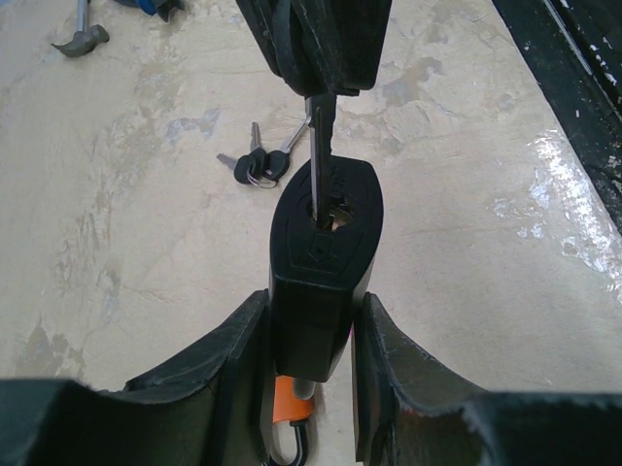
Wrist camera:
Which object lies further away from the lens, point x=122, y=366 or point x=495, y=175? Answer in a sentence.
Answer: I think point x=122, y=366.
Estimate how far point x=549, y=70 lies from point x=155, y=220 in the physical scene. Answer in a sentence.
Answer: That's roughly 31.8 cm.
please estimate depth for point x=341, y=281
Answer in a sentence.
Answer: The camera is 9.8 cm from point x=341, y=281.
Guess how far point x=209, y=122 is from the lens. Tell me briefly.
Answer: Estimated at 37.1 cm.
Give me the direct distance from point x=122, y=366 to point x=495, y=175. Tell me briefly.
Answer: Roughly 30.0 cm.
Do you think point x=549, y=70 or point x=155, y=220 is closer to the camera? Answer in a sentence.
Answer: Point x=549, y=70 is the nearer one.
